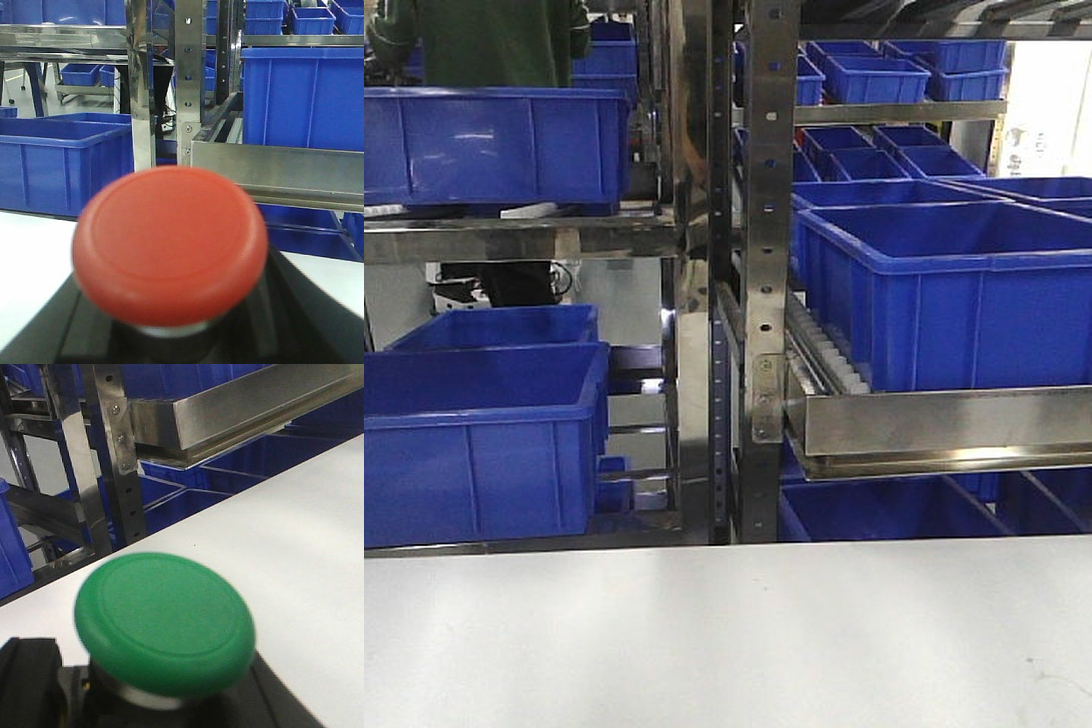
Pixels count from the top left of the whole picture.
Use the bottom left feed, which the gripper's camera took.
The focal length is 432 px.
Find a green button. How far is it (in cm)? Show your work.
Pixel: (165, 621)
Opposite edges: (78, 593), (252, 656)
Apparent span = sqrt((252 - 78)^2 + (656 - 593)^2) = 185 px
Actual span: about 3.7 cm
Depth = focal length * actual span / apparent span = 432 * 3.7 / 185 = 8.6 cm
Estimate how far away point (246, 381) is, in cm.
66.2
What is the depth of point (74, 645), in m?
0.504
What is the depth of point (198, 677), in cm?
7.9
